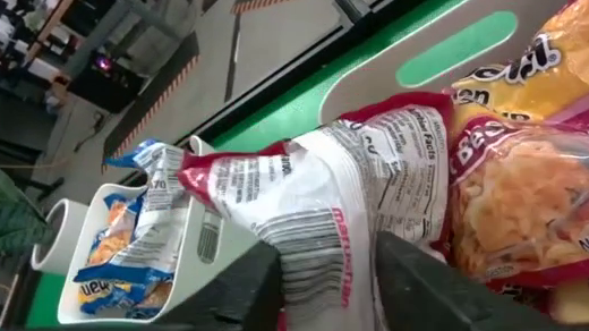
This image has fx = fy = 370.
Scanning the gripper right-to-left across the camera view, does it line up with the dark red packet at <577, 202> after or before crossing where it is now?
before
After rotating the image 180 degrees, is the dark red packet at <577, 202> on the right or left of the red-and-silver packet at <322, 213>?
left
